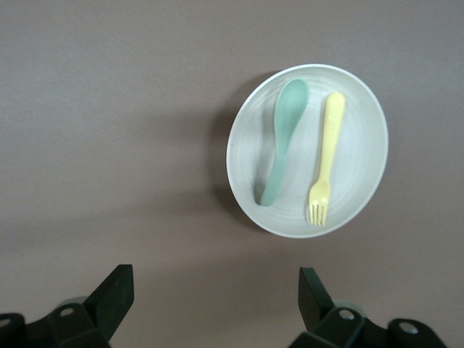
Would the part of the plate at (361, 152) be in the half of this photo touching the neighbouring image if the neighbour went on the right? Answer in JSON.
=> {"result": "yes"}
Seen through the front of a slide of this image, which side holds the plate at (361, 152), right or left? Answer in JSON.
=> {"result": "right"}
